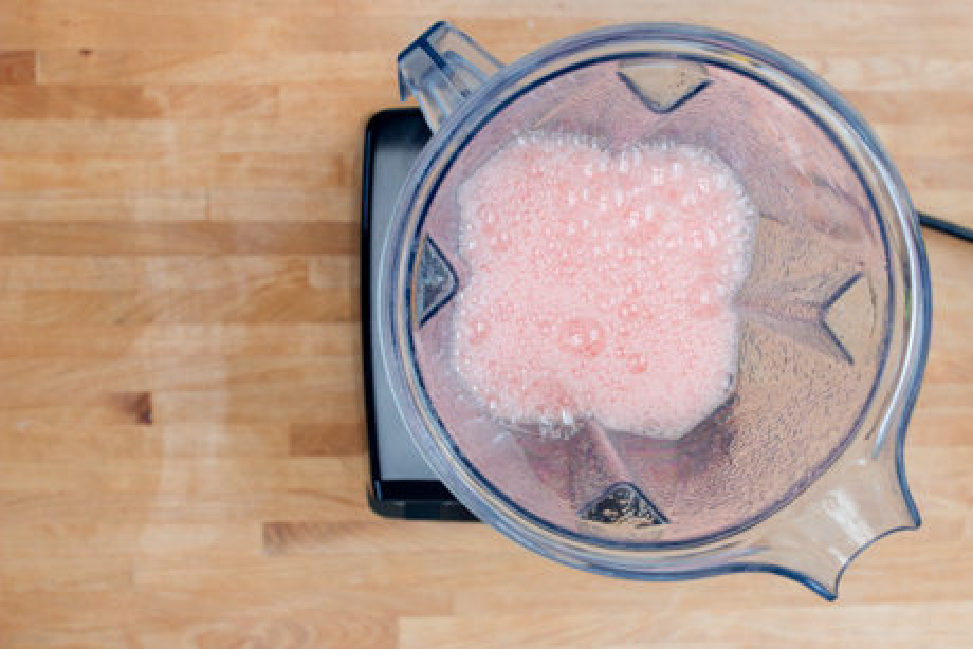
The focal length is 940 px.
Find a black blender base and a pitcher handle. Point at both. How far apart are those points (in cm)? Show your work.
Black blender base: pixel (383, 417), depth ≈ 42.1 cm
Pitcher handle: pixel (443, 70), depth ≈ 33.6 cm
Gap across the image ≈ 13.6 cm
Depth gap = 42.1 − 33.6 = 8.5 cm
Distance = √(gap across the image² + depth gap²) = √(13.6² + 8.5²) = 16.0 cm
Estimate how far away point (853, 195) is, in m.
0.333
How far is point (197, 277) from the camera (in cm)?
46.1
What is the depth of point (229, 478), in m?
0.467
